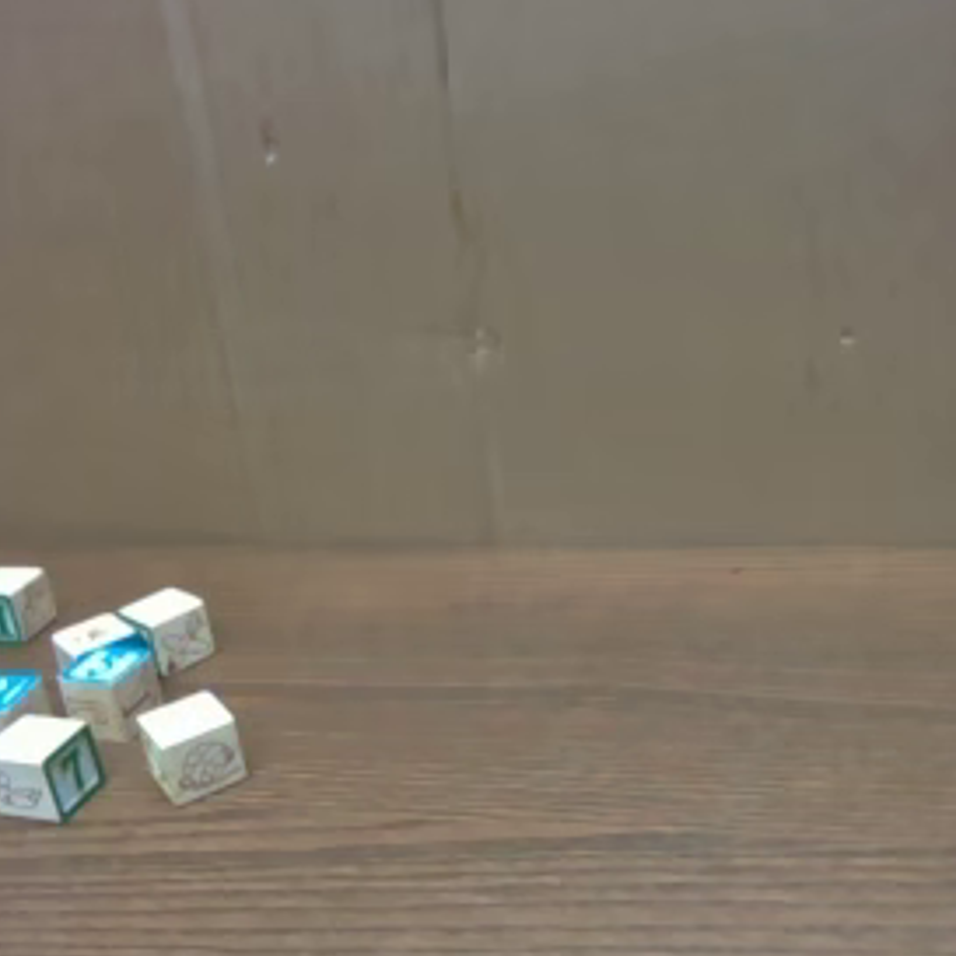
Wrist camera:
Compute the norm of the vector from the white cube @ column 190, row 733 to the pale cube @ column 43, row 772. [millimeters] 57
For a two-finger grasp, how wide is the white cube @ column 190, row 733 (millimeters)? 34
